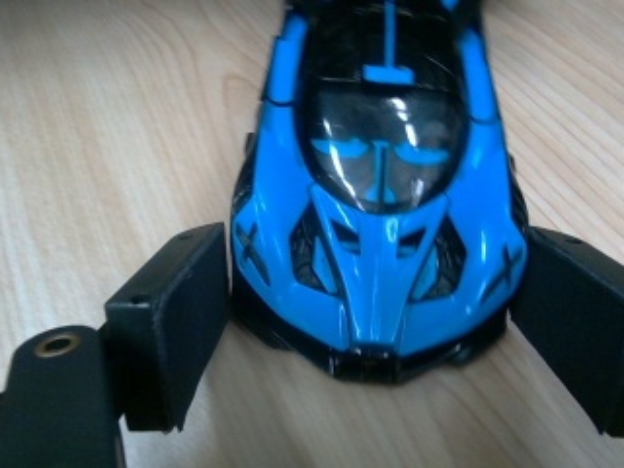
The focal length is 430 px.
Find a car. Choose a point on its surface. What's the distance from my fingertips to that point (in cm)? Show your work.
Where the fingertips would meet: at (362, 258), depth ≈ 11.2 cm
Car: at (379, 225), depth ≈ 8.1 cm
Ahead = object depth - fingertip depth = 8.1 - 11.2 = -3.1 cm
Right of the fingertips ≈ 0.1 cm
Down from the fingertips ≈ -0.8 cm
Distance = √(ahead² + right² + down²) = √((-3.1)² + 0.1² + (-0.8)²) = 3.2 cm
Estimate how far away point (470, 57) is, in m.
0.098
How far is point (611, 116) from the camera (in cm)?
14.7
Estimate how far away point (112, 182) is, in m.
0.125
